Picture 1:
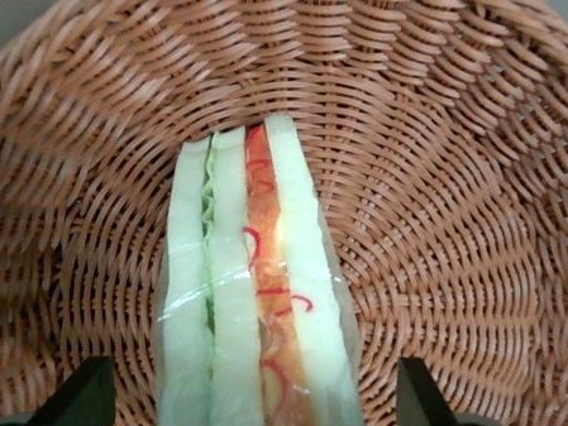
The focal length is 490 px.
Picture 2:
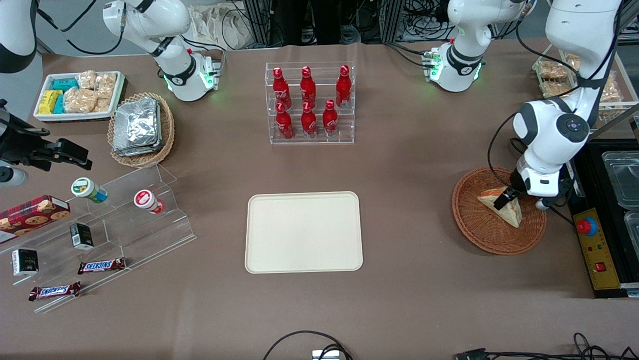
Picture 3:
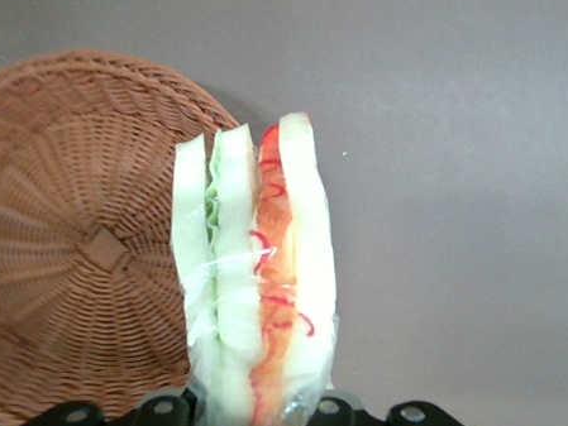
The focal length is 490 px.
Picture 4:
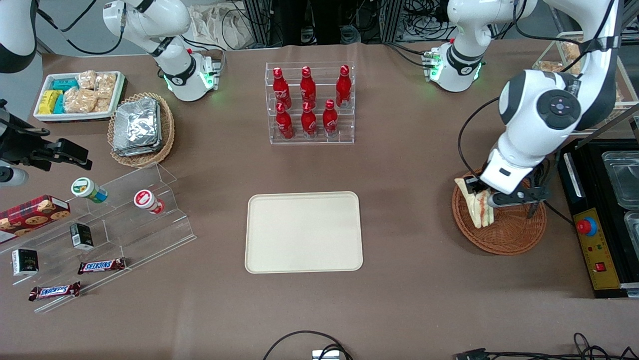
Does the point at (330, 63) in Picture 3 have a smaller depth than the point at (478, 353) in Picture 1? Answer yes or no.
No
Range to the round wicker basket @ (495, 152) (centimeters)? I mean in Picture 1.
About 21.7 cm
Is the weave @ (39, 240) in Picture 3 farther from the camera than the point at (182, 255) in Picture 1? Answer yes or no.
Yes
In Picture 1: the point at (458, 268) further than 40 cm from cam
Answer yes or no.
No
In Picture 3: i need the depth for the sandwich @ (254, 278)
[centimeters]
About 13.6 cm
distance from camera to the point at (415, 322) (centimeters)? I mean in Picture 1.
About 21.5 cm
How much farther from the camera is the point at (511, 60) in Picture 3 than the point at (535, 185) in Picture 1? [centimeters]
16.4 cm
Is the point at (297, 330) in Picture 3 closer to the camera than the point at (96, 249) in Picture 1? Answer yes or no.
Yes
